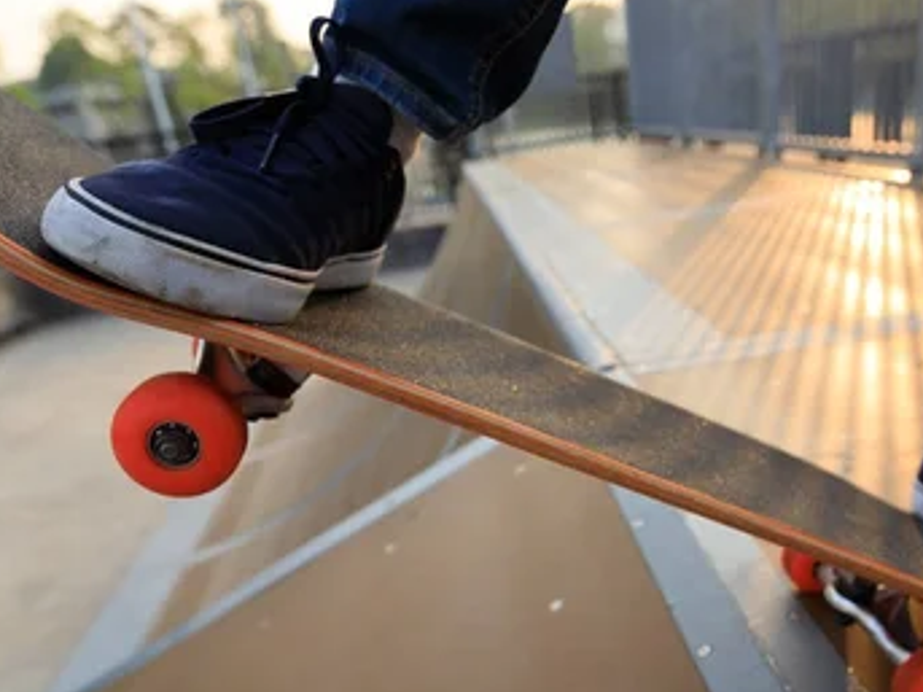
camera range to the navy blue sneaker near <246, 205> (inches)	26.3
